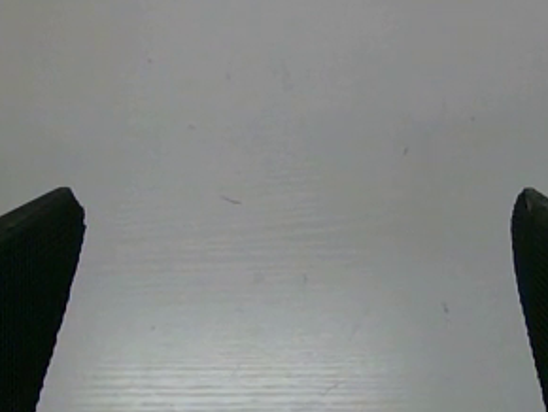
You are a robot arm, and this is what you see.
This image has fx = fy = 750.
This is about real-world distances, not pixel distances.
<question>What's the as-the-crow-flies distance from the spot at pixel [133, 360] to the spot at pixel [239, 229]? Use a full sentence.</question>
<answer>The distance of the spot at pixel [133, 360] from the spot at pixel [239, 229] is about 9.6 cm.</answer>
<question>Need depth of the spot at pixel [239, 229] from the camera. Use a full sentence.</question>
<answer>The depth at the spot at pixel [239, 229] is 46.4 cm.</answer>
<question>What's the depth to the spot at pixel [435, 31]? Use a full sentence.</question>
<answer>In camera coordinates, the spot at pixel [435, 31] has a depth of 49.9 cm.</answer>
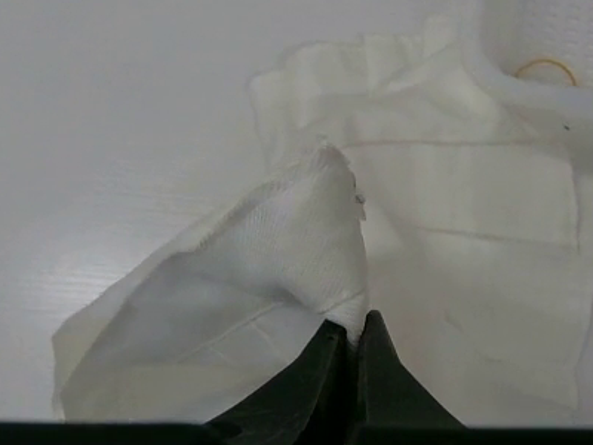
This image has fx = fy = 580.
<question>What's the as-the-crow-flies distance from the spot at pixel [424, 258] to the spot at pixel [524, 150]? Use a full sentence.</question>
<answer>The distance of the spot at pixel [424, 258] from the spot at pixel [524, 150] is about 10.5 cm.</answer>
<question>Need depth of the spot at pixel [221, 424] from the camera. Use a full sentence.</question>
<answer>The depth at the spot at pixel [221, 424] is 7.8 cm.</answer>
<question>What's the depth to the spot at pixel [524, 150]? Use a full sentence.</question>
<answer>In camera coordinates, the spot at pixel [524, 150] has a depth of 39.6 cm.</answer>
